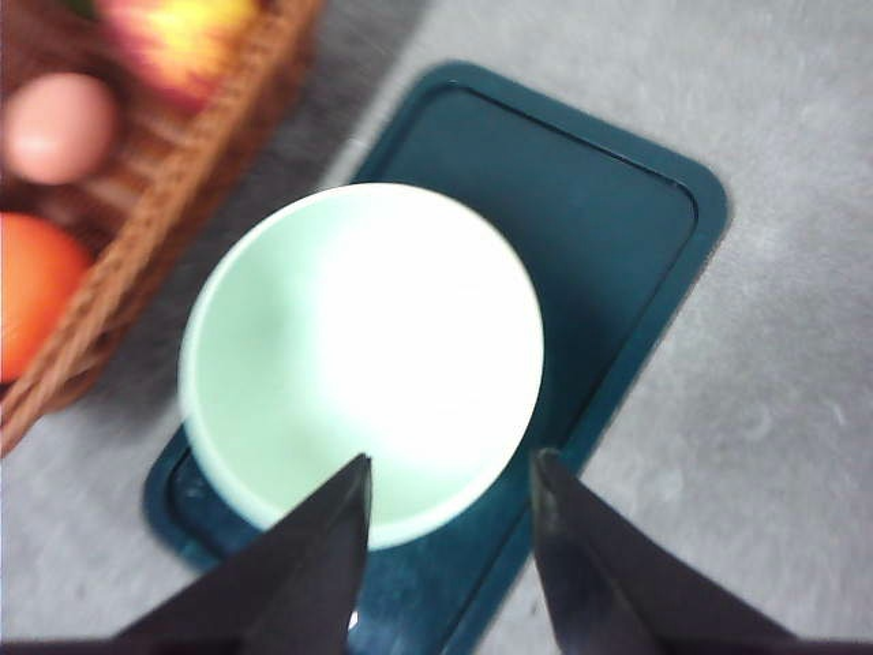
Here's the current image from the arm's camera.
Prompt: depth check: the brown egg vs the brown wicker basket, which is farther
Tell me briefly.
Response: The brown egg is more distant.

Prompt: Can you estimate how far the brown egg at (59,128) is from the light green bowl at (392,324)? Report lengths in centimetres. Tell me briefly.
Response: About 18.6 centimetres, straight-line.

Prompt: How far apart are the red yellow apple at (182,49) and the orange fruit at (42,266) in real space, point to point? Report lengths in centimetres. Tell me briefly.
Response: About 10.9 centimetres, straight-line.

